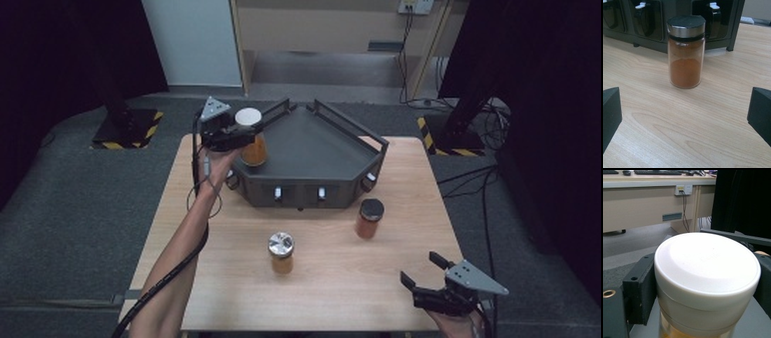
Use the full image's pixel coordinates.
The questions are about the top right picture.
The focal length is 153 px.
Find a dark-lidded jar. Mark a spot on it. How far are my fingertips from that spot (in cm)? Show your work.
Where the fingertips would meet: pixel (683, 93), depth ≈ 11.2 cm
Dark-lidded jar: pixel (685, 52), depth ≈ 22.8 cm
Ahead = object depth − fingertip depth = 22.8 − 11.2 = 11.6 cm
Right of the fingertips ≈ 1.3 cm
Down from the fingertips ≈ -5.3 cm
Distance = √(ahead² + right² + down²) = √(11.6² + 1.3² + (-5.3)²) = 12.8 cm
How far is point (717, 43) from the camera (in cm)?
34.8
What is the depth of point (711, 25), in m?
0.294
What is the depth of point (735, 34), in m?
0.343
